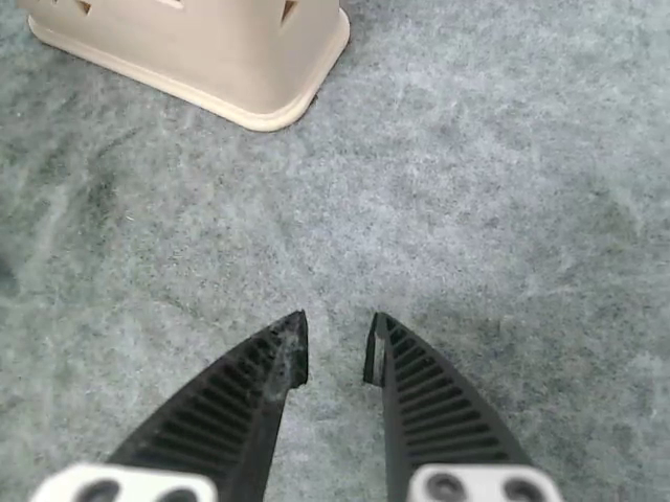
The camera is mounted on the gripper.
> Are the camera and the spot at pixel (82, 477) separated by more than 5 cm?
yes
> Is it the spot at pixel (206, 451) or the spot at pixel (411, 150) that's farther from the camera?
spot at pixel (411, 150)
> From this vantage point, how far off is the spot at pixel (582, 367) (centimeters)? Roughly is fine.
16
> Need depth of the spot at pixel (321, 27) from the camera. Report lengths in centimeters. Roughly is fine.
19
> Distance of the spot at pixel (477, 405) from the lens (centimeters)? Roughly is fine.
9
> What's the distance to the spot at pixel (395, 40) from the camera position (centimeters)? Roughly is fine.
21
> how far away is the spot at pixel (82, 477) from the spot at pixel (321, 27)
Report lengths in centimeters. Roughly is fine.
17
